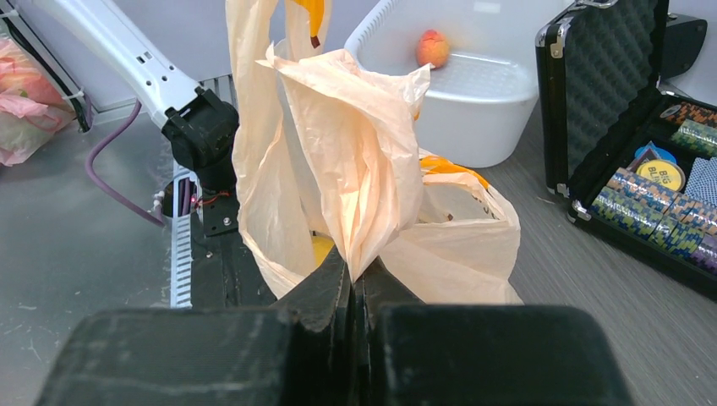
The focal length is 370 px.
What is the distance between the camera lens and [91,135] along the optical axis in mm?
677

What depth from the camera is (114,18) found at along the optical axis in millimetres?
406

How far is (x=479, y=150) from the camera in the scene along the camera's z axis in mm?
500

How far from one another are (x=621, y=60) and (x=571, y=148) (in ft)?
0.505

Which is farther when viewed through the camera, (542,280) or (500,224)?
(542,280)

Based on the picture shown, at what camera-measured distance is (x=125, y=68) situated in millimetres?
414

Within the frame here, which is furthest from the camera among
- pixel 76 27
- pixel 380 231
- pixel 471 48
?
pixel 471 48

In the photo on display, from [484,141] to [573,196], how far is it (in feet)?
0.417

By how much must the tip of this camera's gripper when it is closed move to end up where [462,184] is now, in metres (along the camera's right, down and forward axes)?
(0.053, -0.026, 0.032)

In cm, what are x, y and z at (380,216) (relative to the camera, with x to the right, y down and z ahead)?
(0.5, 0.3, 9.7)

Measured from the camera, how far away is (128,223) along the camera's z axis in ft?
1.754

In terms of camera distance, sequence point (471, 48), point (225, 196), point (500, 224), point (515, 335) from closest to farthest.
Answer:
1. point (515, 335)
2. point (500, 224)
3. point (225, 196)
4. point (471, 48)

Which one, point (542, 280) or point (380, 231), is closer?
point (380, 231)

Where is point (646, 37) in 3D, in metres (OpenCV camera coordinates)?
(0.397, -0.231, 0.503)

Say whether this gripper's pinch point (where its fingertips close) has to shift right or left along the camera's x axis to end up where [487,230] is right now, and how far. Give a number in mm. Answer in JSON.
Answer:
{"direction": "right", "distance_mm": 57}

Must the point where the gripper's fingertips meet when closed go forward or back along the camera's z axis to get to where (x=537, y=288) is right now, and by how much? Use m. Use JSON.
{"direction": "forward", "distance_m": 0.271}

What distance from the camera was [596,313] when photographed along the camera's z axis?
1.302ft

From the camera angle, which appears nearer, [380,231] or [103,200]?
[380,231]

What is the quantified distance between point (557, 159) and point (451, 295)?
344mm

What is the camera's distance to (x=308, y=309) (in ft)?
0.260

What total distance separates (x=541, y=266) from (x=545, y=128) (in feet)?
0.532

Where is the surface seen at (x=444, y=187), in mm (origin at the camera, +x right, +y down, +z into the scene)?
(43, -9, 187)

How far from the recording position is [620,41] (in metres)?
0.442

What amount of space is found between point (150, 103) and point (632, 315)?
23.49 inches

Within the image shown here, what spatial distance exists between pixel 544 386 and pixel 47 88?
879 millimetres

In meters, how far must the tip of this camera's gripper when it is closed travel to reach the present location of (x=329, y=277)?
0.050

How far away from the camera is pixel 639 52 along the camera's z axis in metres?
0.504
